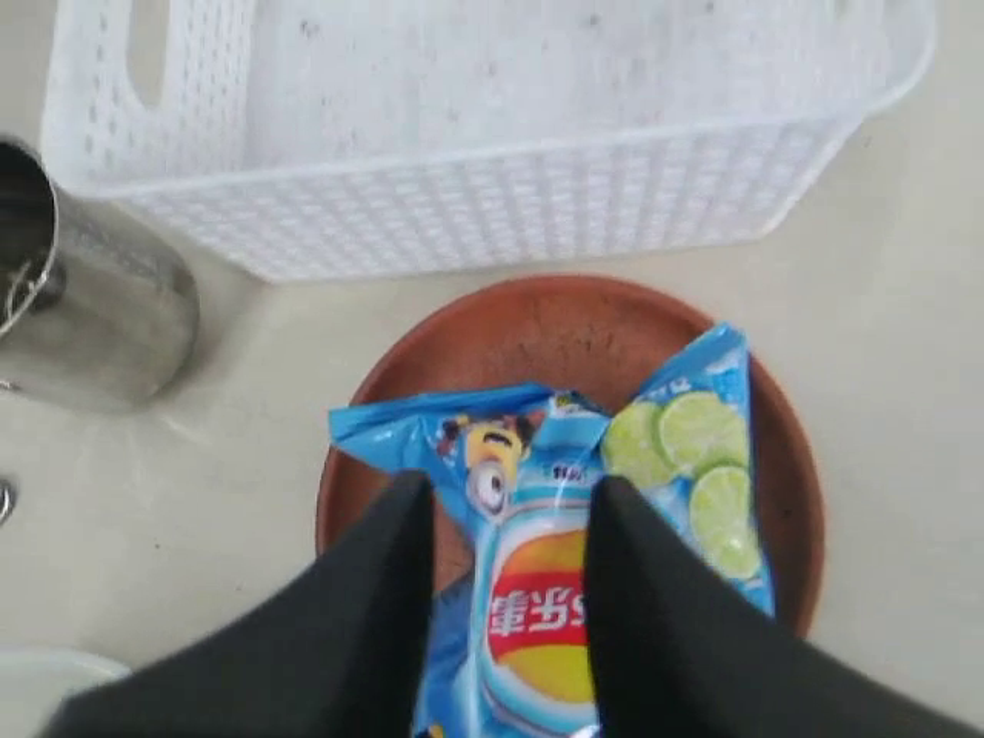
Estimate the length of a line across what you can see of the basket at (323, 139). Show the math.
Physical size ≈ 19.8 cm
Edge pixels: (42, 140), (844, 140)
Size in pixels = 844 - 42 = 802 px
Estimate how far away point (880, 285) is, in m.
0.247
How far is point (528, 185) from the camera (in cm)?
20.4
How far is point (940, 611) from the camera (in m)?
0.222
